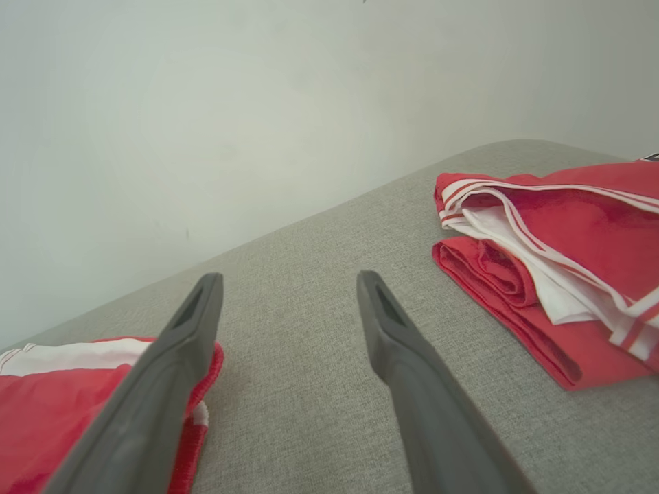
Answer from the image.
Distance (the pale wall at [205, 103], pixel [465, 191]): 39 centimeters
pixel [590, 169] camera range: 24 centimeters
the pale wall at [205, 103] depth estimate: 48 centimeters
